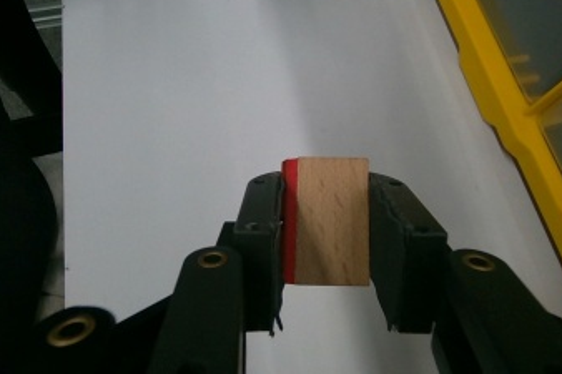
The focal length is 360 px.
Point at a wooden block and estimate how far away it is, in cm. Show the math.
Position in the image: (333, 220)
Endpoints: (324, 158), (326, 284)
Span in pixels = √((326 - 324)² + (284 - 158)²) = 126 px
Physical span ≈ 2.8 cm
Distance = focal length × physical span / span in pixels = 360 × 2.8 / 126 = 8.0 cm
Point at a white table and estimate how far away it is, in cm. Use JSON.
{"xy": [185, 82], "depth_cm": 25.8}
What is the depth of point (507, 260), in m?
0.216
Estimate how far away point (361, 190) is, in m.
0.083
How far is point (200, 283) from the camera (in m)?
0.060
